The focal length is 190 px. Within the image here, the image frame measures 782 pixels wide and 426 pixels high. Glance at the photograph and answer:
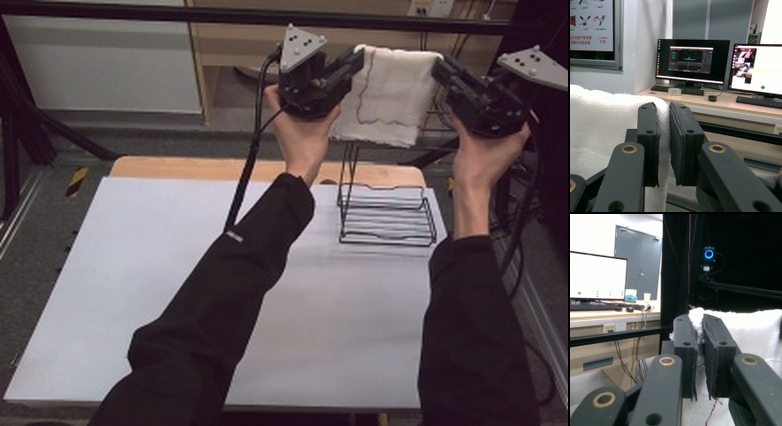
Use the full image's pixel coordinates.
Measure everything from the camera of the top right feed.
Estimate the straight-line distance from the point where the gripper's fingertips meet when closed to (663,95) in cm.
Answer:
140.8

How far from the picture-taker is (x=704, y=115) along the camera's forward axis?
1338 mm

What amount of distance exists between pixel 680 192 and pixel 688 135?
160.8cm

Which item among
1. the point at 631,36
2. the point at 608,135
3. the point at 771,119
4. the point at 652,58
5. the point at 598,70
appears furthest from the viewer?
the point at 652,58

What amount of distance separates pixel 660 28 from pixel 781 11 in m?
2.23

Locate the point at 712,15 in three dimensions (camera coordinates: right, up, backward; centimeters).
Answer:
(31.3, 79.5, -174.8)

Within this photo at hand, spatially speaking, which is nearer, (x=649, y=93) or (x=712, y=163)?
(x=712, y=163)

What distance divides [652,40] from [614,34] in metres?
0.37

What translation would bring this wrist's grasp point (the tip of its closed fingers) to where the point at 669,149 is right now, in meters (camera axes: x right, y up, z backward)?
(0.006, -0.016, 0.015)

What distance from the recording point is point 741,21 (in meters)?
1.69

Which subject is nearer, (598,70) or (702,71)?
(598,70)

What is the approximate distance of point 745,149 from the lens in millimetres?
1363

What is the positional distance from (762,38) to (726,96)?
214.2cm

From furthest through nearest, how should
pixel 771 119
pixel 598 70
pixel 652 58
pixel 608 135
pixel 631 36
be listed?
pixel 652 58, pixel 598 70, pixel 631 36, pixel 771 119, pixel 608 135

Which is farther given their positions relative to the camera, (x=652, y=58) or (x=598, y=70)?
(x=652, y=58)

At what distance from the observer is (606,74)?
1.46 m

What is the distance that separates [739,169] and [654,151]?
30mm

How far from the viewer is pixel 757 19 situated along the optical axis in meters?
3.21

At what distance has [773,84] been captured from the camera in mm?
1506

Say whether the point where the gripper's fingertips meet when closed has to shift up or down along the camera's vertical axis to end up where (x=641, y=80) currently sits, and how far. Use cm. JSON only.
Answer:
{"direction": "up", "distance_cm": 20.9}

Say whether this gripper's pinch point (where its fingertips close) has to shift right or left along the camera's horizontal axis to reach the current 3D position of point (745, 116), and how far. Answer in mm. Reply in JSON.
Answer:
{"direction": "right", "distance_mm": 427}

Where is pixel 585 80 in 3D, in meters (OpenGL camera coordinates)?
(-0.766, 0.214, -1.529)

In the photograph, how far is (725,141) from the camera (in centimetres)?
139.1

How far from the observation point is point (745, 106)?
1.36 m

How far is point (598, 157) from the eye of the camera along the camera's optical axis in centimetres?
13.0

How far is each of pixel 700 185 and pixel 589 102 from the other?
0.315 feet

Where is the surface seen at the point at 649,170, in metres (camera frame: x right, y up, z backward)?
(-0.010, -0.025, -0.072)
